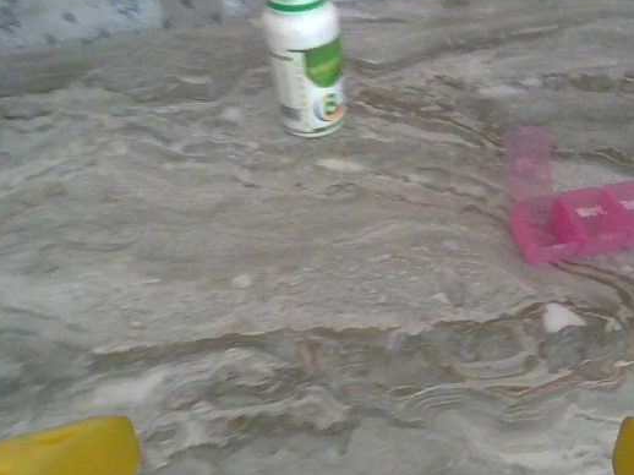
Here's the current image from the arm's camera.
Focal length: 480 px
Query: How much more must the gripper move forward for its fingers to be level with the bottle at pixel column 304, row 52, in mm? No need to be exact.
Result: Approximately 268 millimetres.
Query: left shift needed to align gripper with the bottle at pixel column 304, row 52?
Result: Yes.
Query: How far do I shift left or right to line up with the pill case at pixel column 608, row 214, in mm? No need to be exact.
Result: Roughly 134 millimetres to the right.
Query: Determine the vertical component, in the gripper camera image, of the bottle at pixel column 304, row 52's offset from the gripper's pointing line. Report lengths in mm. No need to be exact.
Result: Just 62 millimetres up.
